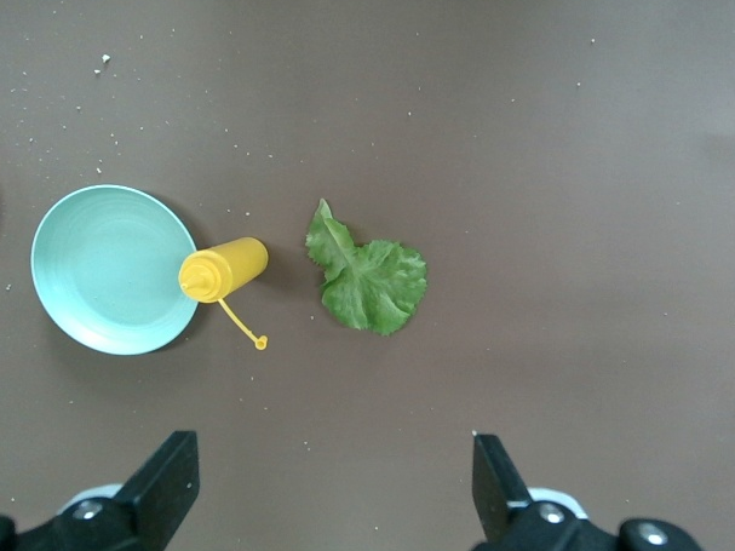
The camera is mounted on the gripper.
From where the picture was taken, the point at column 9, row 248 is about 56.2 cm away.
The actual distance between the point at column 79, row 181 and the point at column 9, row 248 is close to 12.5 cm.
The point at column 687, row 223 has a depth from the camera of 53.1 cm.
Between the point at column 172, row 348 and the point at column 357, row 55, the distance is 40.9 cm.
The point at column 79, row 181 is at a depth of 54.4 cm.
